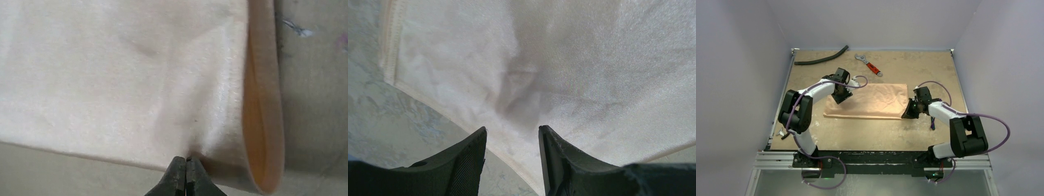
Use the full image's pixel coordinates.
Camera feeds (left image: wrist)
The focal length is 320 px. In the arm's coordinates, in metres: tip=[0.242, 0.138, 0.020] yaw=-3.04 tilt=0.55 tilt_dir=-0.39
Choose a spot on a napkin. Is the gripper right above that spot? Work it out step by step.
Napkin: at (54, 43)
Where the gripper would land: (195, 151)
Error right in the image ≈ -0.076 m
Error up in the image ≈ 0.042 m
Image right, in the arm's axes = (cos(yaw), sin(yaw)) = (cos(-3.04), sin(-3.04)) = (-0.995, -0.101)
Image up, in the arm's axes = (-sin(yaw), cos(yaw)) = (0.101, -0.995)
Move = error right · image right + error up · image up = -0.076 · (-0.995, -0.101) + 0.042 · (0.101, -0.995) = (0.080, -0.034) m
Goal = tip + move = (0.242, 0.138) + (0.080, -0.034) = (0.322, 0.104) m
Length of the move = √(0.080² + (-0.034)²) = 0.087 m
Lined up (within 0.02 m)? 0.087 ≥ 0.02, so no
